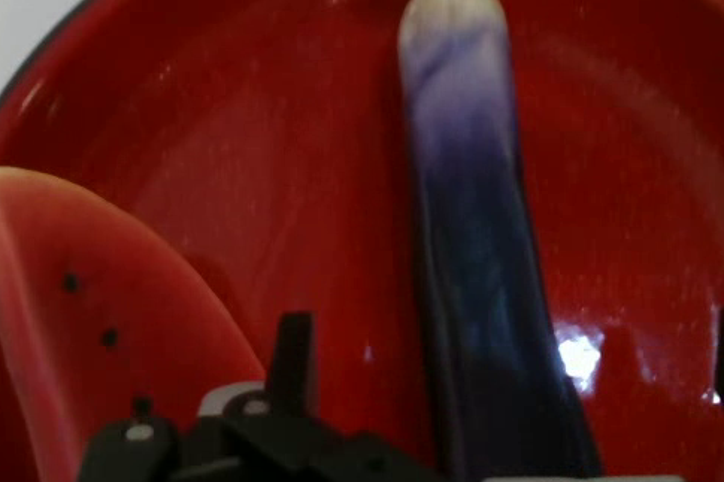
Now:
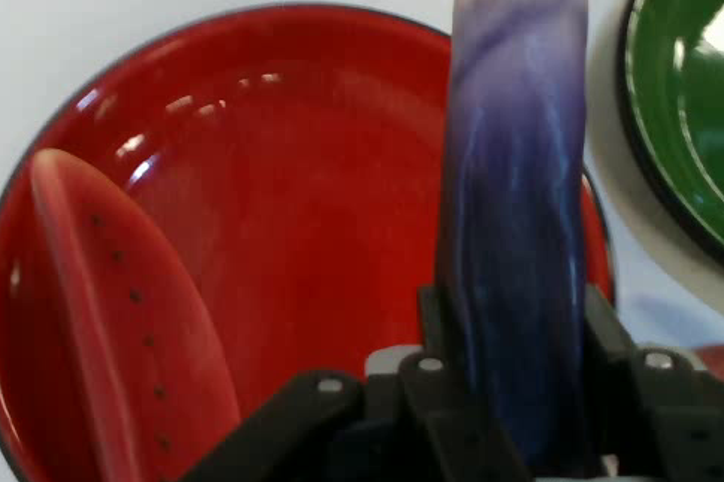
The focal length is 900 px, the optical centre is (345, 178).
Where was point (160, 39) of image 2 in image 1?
out of view
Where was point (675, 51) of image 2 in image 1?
out of view
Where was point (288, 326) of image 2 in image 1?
[378, 376]
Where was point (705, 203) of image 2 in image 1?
out of view
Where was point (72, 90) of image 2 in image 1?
[45, 24]
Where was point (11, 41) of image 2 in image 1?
out of view
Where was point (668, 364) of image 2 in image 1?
on the gripper
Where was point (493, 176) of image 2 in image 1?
moved
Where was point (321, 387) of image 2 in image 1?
on the gripper
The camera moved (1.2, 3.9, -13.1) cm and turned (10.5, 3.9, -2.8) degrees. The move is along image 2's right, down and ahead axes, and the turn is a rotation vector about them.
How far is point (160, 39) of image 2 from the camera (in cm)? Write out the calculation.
Match in image 1: out of view, so can't triangulate
Depth by eye ≈ 38.9 cm
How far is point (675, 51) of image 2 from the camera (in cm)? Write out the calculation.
Match in image 1: out of view, so can't triangulate
Depth by eye ≈ 40.1 cm
